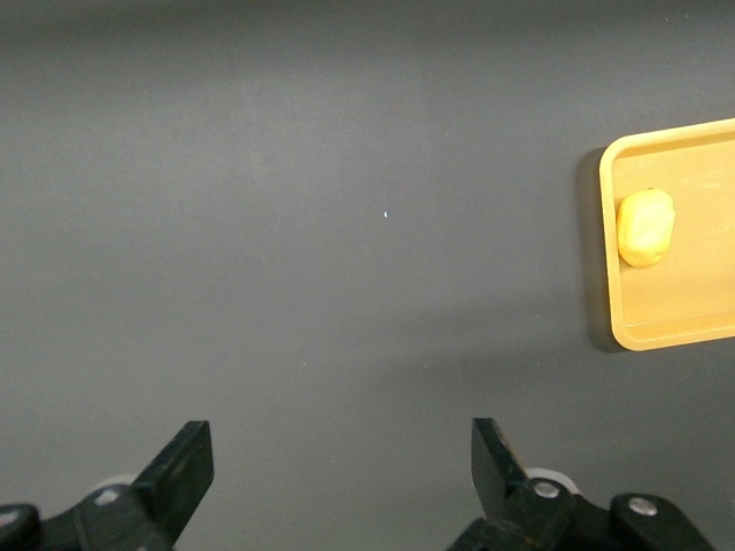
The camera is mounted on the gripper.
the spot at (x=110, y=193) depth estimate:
0.55 m
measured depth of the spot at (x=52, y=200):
0.55 m
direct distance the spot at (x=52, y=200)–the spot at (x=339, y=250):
0.37 m
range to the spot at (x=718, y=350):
0.58 m
